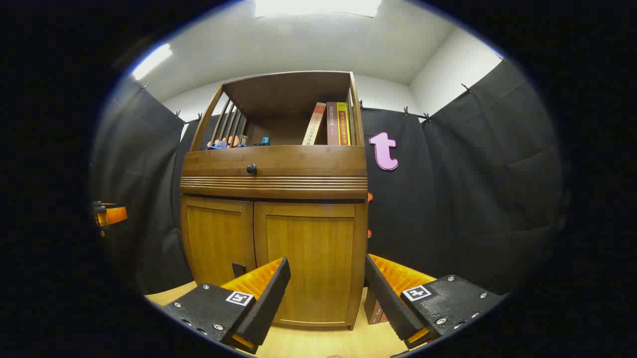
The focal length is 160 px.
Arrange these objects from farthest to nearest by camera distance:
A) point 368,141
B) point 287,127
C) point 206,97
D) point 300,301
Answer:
1. point 206,97
2. point 368,141
3. point 287,127
4. point 300,301

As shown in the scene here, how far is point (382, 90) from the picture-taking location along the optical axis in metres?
1.786

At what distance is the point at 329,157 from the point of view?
0.412 m

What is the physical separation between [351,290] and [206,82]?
129.64 inches

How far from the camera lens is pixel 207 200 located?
388 mm

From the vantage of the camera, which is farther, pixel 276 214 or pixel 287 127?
pixel 287 127

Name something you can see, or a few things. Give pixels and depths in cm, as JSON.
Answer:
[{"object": "dark knob", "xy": [252, 169], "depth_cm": 38.3}]

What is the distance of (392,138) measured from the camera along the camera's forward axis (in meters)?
1.029

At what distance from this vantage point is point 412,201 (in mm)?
922

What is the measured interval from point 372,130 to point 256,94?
2.692ft

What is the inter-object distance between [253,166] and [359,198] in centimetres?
28.5

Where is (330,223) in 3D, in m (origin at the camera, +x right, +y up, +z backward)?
(0.027, -0.115, -0.381)

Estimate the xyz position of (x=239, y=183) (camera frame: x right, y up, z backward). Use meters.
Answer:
(-0.217, -0.003, -0.391)

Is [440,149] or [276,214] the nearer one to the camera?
[276,214]

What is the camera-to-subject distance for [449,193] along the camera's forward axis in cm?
79.8

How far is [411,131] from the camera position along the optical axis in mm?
1036

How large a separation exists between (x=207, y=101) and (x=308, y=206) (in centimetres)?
236.8

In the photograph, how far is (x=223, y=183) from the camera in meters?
0.390
